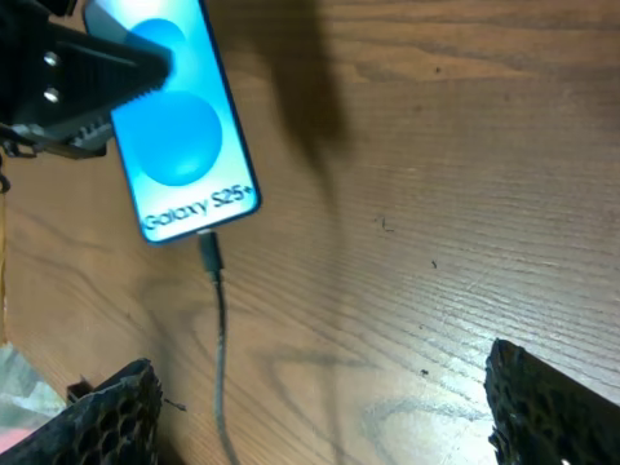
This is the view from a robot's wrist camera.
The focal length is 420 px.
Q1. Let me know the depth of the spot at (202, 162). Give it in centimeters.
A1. ~24.3 cm

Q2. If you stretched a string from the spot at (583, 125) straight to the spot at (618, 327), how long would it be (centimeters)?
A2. ~9.4 cm

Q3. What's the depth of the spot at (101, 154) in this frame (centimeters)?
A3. ~28.3 cm

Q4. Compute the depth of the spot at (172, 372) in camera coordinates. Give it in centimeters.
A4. ~42.9 cm

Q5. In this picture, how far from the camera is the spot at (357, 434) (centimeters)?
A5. ~28.4 cm

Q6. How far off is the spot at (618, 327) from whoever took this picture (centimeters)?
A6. ~19.0 cm

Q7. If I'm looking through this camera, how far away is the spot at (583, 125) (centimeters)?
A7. ~19.5 cm

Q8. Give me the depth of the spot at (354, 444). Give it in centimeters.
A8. ~28.6 cm

